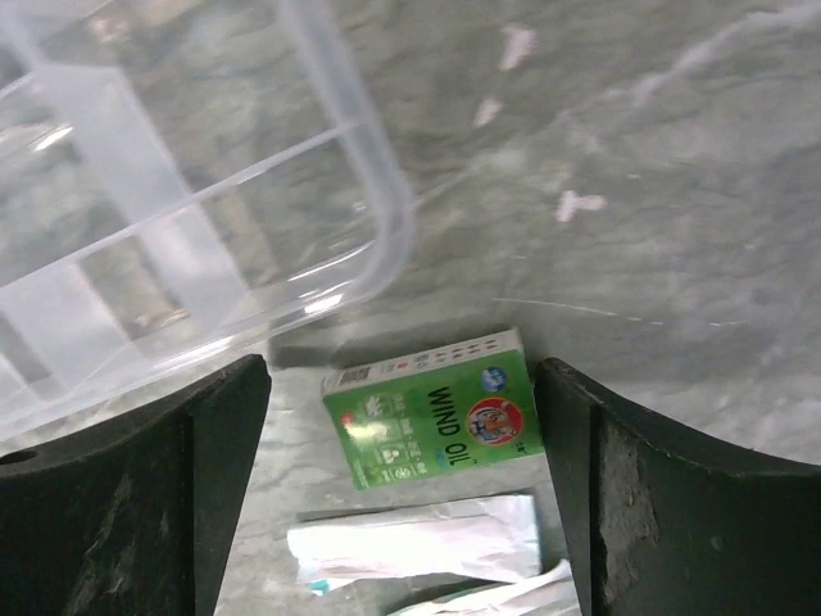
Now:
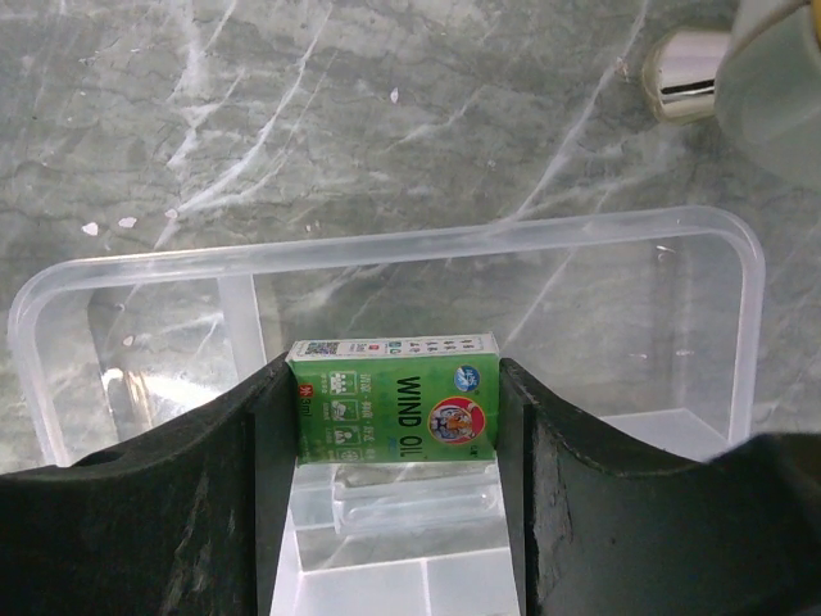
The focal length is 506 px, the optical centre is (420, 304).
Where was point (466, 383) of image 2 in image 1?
moved
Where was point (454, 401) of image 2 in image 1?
moved
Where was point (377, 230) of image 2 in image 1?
out of view
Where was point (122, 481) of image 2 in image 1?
on the gripper
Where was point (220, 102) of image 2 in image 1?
out of view
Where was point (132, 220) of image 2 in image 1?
out of view
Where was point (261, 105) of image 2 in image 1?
out of view
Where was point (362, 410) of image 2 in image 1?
moved
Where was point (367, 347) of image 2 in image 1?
moved
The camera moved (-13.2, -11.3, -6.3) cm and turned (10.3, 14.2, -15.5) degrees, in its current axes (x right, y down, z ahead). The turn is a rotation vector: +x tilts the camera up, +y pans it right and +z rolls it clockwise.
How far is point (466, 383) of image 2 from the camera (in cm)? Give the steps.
Same point in image 1: it moved, so can't triangulate
Depth by eye ≈ 13.0 cm
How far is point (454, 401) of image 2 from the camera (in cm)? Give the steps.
Same point in image 1: it moved, so can't triangulate
Depth by eye ≈ 13.0 cm
